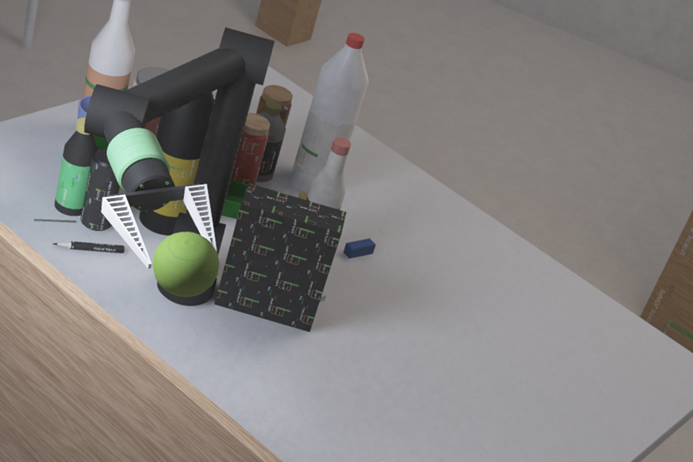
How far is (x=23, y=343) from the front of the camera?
1.891m

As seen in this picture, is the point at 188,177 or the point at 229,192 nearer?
the point at 188,177

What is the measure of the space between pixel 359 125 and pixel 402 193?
1.640 metres

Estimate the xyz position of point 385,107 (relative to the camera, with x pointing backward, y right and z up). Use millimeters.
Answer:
(-4356, 126, 396)

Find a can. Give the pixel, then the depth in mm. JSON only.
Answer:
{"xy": [97, 190], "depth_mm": 2197}

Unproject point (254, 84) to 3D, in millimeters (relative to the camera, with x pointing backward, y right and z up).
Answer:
(-2033, -138, 219)

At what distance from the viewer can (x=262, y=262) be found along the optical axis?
2.113 m

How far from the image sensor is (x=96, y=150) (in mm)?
2214

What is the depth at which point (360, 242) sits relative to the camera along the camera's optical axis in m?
2.385

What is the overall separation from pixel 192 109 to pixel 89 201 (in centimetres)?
23.3

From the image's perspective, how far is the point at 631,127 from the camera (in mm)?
4713

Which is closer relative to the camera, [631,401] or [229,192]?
[631,401]

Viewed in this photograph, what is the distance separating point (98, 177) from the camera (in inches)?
85.97

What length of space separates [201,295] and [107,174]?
0.822ft

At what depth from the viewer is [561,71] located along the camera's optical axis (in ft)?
16.196

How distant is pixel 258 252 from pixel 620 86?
3129mm

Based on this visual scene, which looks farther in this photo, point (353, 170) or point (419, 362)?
point (353, 170)

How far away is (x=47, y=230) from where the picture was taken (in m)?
2.212

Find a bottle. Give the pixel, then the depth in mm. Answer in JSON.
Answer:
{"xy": [331, 110], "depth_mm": 2413}
